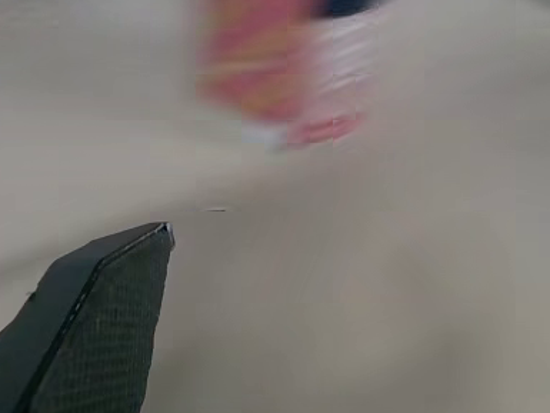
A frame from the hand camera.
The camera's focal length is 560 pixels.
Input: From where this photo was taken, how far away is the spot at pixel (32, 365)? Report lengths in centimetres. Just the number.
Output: 6.4
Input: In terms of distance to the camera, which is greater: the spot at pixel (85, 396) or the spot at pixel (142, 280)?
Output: spot at pixel (142, 280)
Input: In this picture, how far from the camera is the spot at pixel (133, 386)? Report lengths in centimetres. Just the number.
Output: 8.5
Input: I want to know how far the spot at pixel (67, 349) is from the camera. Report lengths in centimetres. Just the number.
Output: 6.7
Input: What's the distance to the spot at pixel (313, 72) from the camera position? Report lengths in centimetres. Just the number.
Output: 19.0
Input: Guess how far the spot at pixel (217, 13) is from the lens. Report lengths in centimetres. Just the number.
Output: 20.1
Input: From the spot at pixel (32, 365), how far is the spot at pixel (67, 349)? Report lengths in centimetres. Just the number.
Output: 0.4
